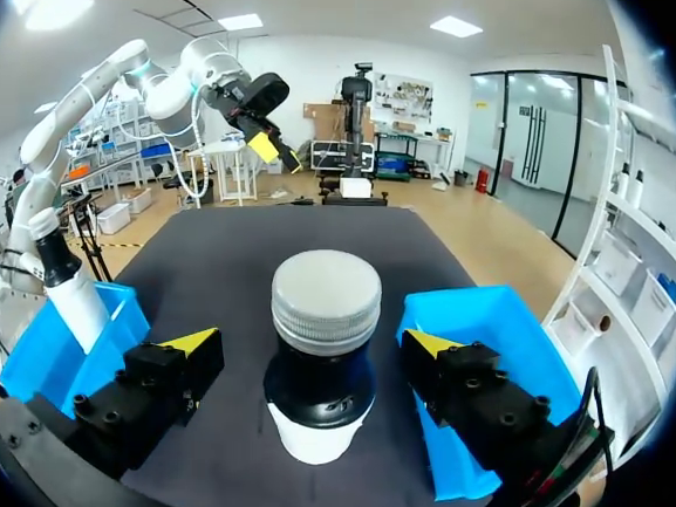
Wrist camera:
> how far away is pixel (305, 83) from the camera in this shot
about 3.31 meters
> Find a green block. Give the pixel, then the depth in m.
I don't see the green block anywhere in the frame.
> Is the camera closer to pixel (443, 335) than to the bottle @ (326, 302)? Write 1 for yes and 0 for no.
0
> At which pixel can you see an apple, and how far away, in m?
This photo doesn't show any apple.
